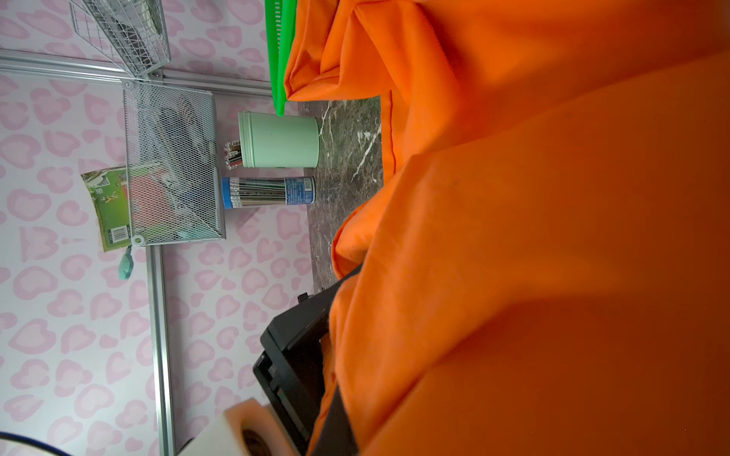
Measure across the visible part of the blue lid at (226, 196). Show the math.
Physical size ≈ 6.6 cm
Edge pixels: (224, 177), (228, 208)
Apparent size = sqrt((228 - 224)^2 + (208 - 177)^2) = 31 px
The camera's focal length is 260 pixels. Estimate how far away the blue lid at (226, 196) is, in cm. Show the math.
Depth = focal length * physical size / apparent size = 260 * 6.6 / 31 = 55.4 cm
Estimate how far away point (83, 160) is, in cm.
61.2
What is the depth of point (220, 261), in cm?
73.1
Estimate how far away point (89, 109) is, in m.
0.615
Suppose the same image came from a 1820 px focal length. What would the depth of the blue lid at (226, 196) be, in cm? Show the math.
Depth = focal length * physical size / apparent size = 1820 * 6.6 / 31 = 387.5 cm
